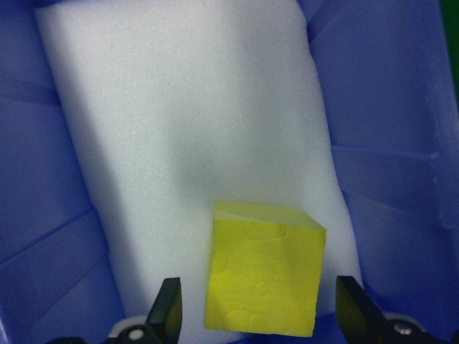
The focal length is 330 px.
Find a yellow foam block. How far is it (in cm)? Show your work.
Position in the image: (267, 254)
Opposite edges: (210, 264), (320, 274)
Size in the image = sqrt((320 - 210)**2 + (274 - 264)**2) = 110 px
Physical size ~ 5.9 cm
Distance from the camera = focal length * physical size / size in the image = 330 * 5.9 / 110 = 17.7 cm
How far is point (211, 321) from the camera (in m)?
0.178
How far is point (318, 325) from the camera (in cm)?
24.2
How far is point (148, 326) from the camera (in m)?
0.110
